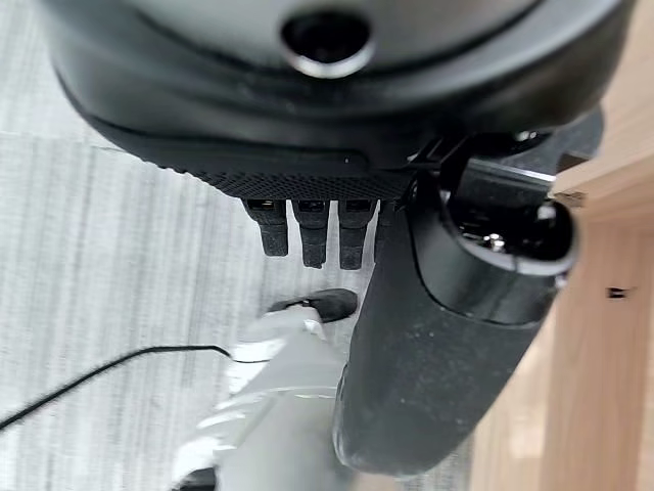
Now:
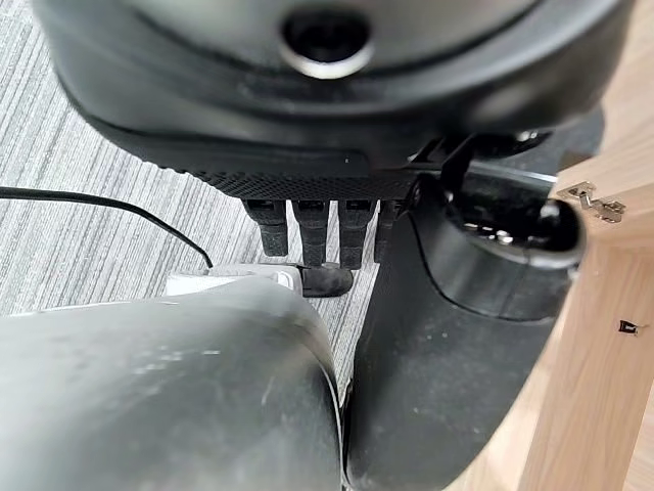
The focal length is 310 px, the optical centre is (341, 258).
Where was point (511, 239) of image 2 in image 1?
on the gripper
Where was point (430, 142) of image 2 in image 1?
on the gripper
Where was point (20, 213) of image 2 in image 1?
[66, 300]
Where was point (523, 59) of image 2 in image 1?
on the gripper
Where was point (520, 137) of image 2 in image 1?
on the gripper
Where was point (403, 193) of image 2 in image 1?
on the gripper
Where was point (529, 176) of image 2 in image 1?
on the gripper
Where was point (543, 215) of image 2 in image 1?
on the gripper
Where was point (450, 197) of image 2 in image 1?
on the gripper
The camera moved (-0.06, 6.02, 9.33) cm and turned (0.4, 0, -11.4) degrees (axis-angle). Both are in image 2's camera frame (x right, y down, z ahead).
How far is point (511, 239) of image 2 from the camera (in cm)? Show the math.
Match in image 1: it moves with the camera, so can't triangulate
Depth by eye ≈ 4.8 cm
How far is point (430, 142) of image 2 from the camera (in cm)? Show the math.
Match in image 1: it moves with the camera, so can't triangulate
Depth by eye ≈ 5.5 cm
